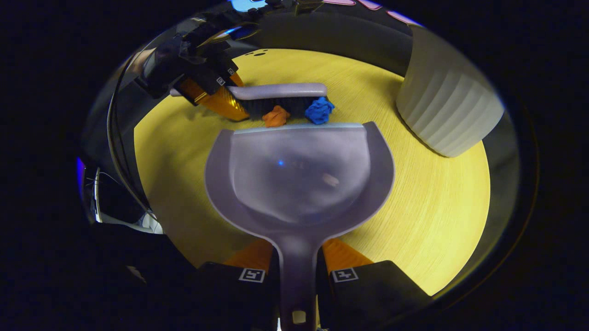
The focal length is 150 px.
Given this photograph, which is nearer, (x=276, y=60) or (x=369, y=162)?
(x=369, y=162)

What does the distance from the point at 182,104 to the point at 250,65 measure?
0.847 feet

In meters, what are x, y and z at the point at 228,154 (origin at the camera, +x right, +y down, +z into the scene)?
(-0.086, -0.022, 0.177)

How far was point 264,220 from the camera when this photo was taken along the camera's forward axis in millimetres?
142

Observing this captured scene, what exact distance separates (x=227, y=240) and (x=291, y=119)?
206mm

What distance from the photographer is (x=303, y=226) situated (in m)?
0.138

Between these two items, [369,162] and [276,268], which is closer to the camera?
[276,268]

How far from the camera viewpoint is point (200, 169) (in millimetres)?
191

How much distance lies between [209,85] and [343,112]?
8.16 inches

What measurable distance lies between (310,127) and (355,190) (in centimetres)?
10.0

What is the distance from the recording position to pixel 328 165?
16.5 cm

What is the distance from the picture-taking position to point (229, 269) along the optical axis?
0.060 m

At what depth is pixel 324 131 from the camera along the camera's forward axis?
175 mm

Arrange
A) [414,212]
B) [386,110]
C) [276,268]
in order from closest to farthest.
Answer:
1. [276,268]
2. [414,212]
3. [386,110]

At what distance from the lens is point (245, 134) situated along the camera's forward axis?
184mm

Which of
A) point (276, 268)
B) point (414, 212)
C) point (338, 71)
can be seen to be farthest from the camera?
point (338, 71)

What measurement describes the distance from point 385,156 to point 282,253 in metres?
0.145

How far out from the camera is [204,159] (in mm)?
198

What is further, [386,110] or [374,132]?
[386,110]

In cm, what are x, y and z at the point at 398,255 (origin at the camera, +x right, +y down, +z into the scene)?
(12.4, 11.8, 11.3)

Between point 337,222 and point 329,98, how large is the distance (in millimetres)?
234

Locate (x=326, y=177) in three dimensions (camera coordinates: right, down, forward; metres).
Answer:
(0.034, 0.011, 0.160)

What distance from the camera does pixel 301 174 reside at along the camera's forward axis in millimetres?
164
